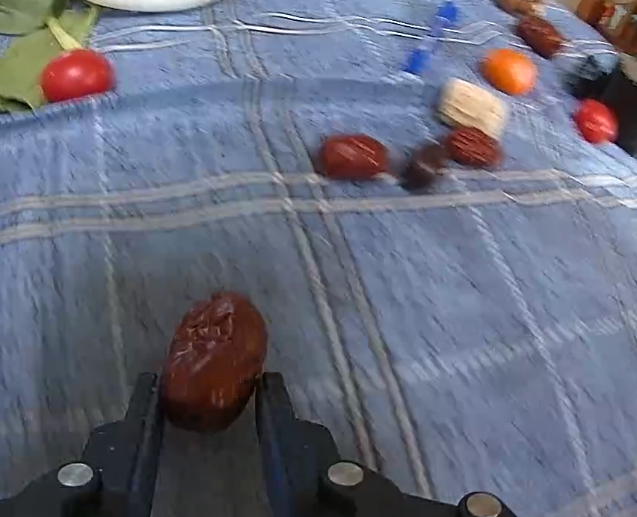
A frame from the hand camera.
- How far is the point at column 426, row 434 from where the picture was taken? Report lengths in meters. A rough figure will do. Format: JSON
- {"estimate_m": 0.14}
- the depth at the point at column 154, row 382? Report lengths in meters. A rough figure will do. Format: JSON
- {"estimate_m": 0.10}
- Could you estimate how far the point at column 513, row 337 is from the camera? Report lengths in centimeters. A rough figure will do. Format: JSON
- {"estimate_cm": 17}
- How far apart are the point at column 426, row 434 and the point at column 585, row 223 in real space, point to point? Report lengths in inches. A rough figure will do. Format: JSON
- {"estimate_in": 6}
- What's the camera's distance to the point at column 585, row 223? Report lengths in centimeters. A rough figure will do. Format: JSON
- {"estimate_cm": 22}
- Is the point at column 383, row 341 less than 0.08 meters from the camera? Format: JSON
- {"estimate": false}
